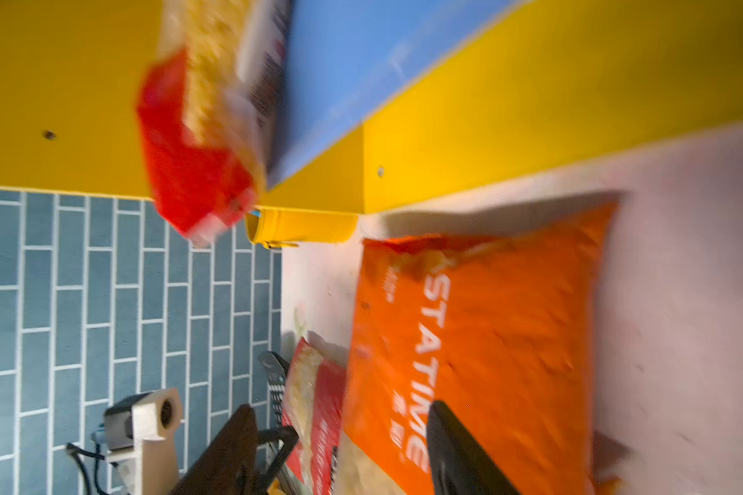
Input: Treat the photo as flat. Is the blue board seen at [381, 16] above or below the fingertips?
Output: above
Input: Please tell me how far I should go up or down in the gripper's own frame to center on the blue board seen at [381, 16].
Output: up by 0.102 m
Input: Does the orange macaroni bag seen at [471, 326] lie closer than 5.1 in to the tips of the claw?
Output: yes
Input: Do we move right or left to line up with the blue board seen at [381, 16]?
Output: right
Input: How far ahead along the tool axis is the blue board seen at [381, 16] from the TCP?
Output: 0.039 m
